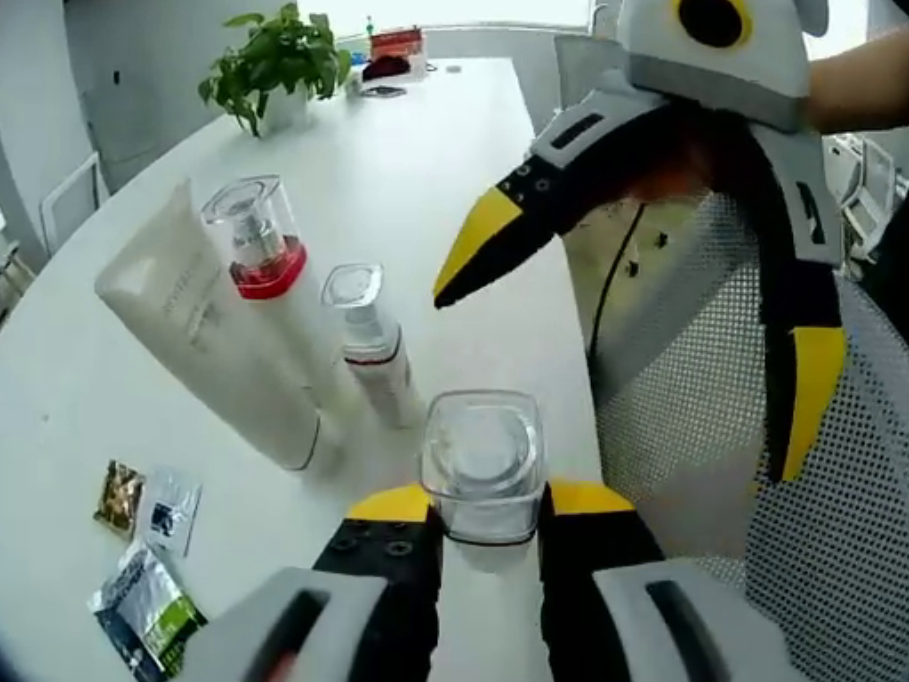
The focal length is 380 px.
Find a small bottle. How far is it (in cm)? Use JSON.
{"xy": [372, 346], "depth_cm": 17.6}
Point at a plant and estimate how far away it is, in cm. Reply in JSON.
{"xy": [290, 52], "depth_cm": 63.0}
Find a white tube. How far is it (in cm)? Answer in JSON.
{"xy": [168, 284], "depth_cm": 10.0}
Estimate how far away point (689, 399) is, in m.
0.211
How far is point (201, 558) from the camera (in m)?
0.161
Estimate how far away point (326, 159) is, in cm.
59.5
